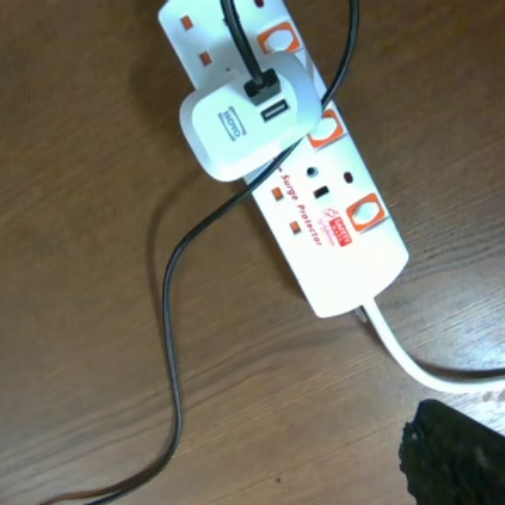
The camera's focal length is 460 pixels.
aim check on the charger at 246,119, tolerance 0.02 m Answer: No.
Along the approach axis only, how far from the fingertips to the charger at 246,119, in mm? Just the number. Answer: 162
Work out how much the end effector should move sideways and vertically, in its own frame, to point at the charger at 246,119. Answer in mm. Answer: 24 to the right and 36 up
